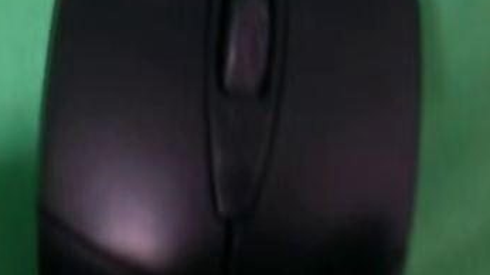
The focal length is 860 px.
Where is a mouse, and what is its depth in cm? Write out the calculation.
Position in the image: (230, 126)
Opposite edges: (44, 94), (420, 106)
Apparent size = sqrt((420 - 44)**2 + (106 - 94)**2) = 376 px
Real size ~ 5.9 cm
Depth = focal length * real size / apparent size = 860 * 5.9 / 376 = 13.5 cm
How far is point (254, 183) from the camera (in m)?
0.13
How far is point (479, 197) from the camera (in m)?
0.16
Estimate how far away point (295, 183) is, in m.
0.13
